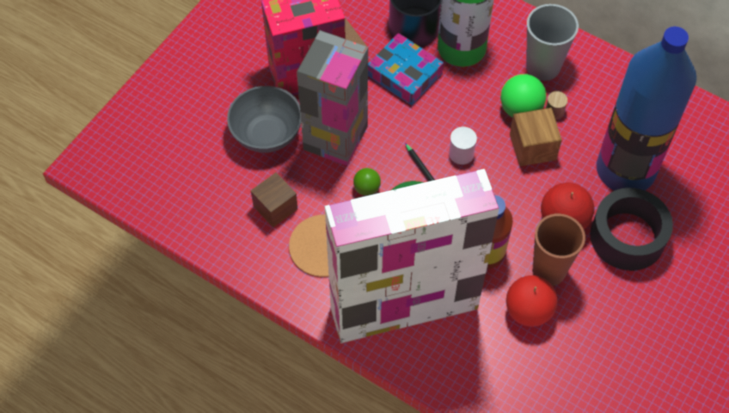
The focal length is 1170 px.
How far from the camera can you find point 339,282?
55.37 inches

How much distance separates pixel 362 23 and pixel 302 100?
281 mm

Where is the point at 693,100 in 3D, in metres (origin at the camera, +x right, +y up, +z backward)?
(0.494, 0.160, -1.761)

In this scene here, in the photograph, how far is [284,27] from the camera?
1.633 m

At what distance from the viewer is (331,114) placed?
1.601m

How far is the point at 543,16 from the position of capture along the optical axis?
1.735m

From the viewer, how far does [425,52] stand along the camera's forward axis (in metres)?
1.766

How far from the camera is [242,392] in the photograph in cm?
225.7

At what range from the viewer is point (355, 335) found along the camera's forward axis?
1.558 metres

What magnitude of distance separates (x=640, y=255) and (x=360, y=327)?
0.390m

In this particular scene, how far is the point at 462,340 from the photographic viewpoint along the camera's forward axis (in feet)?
5.154

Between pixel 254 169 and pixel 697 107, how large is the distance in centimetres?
66.8

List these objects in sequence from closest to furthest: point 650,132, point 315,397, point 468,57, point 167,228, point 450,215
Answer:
point 450,215 < point 650,132 < point 167,228 < point 468,57 < point 315,397

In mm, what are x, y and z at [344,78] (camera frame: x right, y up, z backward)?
(-27, 168, -1541)

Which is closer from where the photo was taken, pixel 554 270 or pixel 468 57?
pixel 554 270

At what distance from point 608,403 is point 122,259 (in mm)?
1199

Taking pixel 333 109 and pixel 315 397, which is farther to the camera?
pixel 315 397
